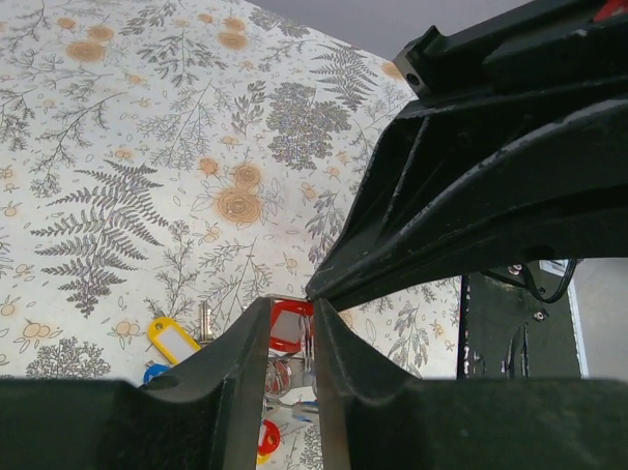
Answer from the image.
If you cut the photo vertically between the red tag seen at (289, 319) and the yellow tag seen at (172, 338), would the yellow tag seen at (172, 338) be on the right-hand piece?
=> No
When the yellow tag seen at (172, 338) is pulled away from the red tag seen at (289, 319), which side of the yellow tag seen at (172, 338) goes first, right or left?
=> Left
